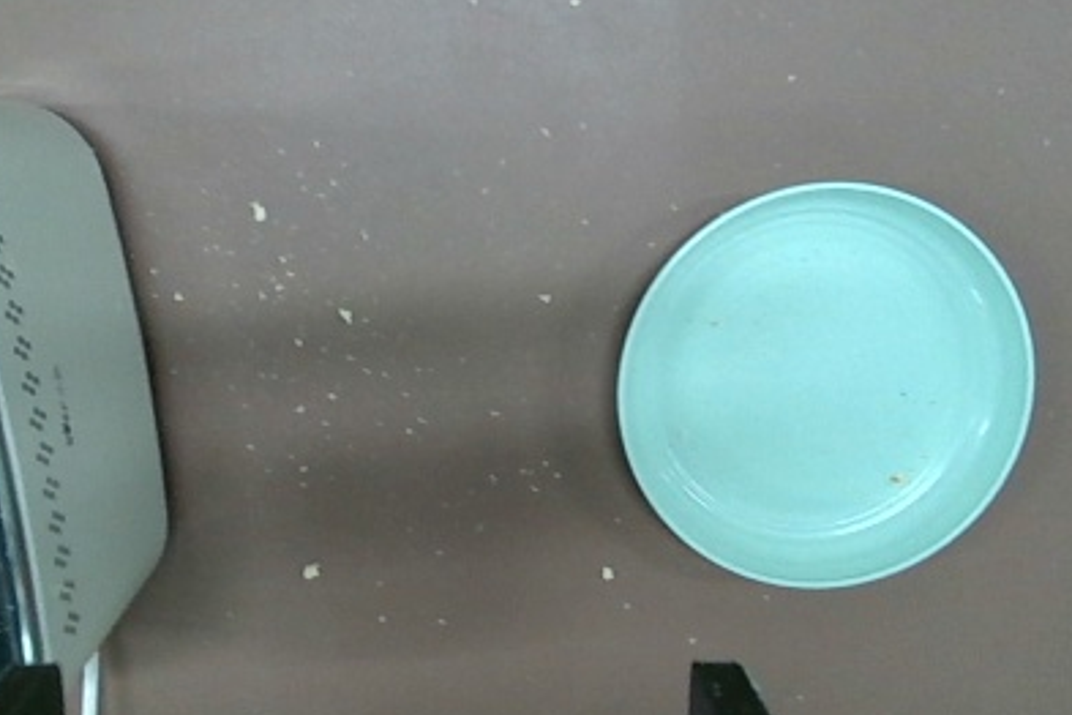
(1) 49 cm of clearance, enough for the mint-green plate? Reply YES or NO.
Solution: YES
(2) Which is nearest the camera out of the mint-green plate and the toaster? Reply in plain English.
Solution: Should be the toaster.
